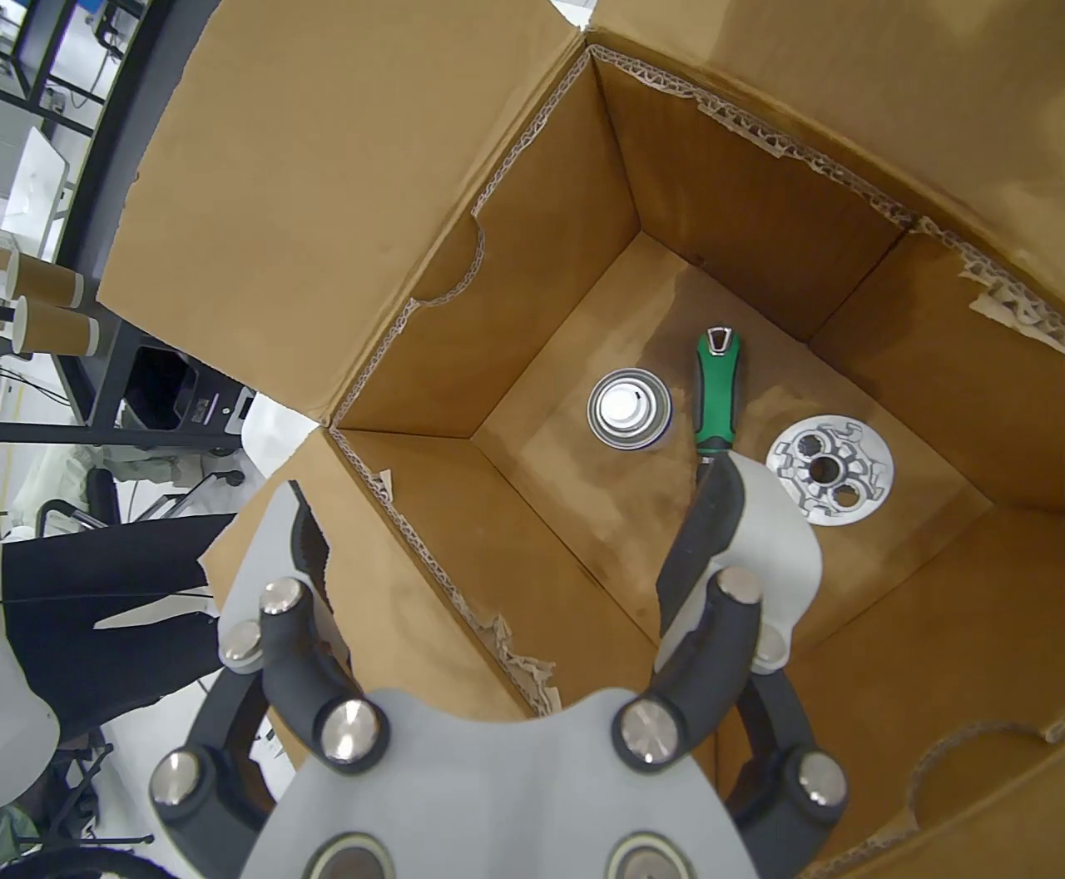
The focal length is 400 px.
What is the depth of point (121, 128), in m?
0.474
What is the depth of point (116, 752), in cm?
179.3
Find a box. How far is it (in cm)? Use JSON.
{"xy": [532, 275], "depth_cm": 25.1}
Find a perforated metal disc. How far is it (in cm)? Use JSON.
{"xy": [829, 469], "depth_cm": 20.4}
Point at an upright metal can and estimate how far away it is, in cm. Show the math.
Location: (629, 409)
Endpoints: (587, 409), (673, 409)
Span in pixels = 673 - 587 = 86 px
Physical span ≈ 4.4 cm
Distance from the camera = focal length · physical span / span in pixels = 400 · 4.4 / 86 = 20.5 cm
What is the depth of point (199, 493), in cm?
138.9
